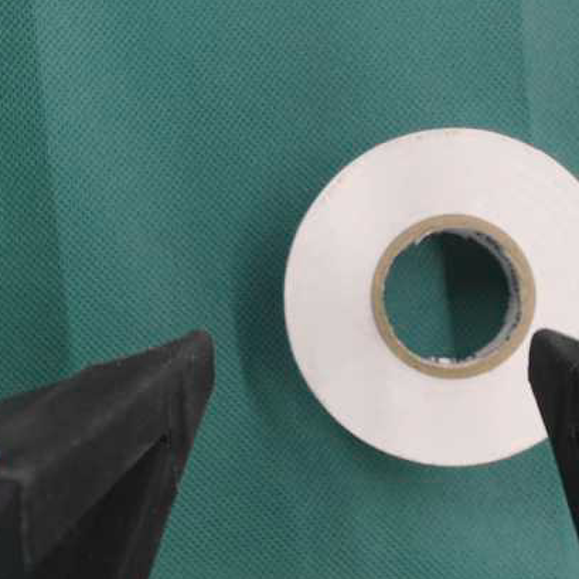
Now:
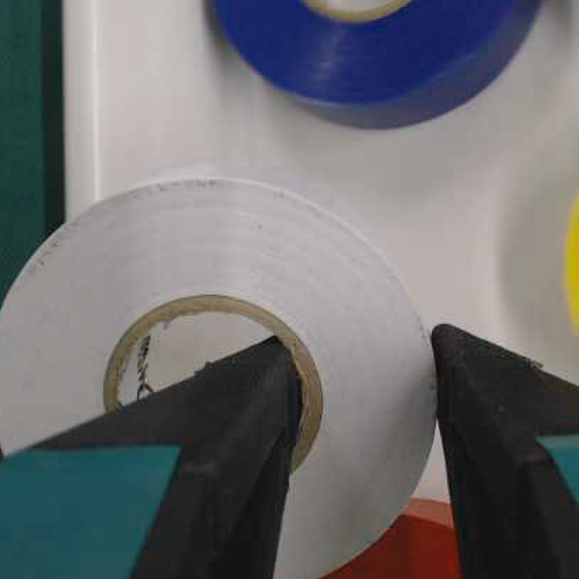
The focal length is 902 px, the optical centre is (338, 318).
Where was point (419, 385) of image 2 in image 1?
moved
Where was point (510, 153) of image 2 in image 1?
out of view
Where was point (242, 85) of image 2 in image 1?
out of view
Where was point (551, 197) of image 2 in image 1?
out of view
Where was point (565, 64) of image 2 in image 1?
out of view
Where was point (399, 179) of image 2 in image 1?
out of view
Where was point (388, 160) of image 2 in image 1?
out of view
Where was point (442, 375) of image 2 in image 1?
on the gripper
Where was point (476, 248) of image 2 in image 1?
out of view
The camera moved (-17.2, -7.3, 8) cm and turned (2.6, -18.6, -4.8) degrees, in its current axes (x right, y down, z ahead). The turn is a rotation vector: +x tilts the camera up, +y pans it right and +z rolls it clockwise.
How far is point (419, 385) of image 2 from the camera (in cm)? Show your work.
In image 1: it moved, so can't triangulate
Estimated depth ≈ 13.4 cm
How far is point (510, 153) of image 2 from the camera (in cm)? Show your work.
In image 1: out of view, so can't triangulate
Estimated depth ≈ 19.8 cm
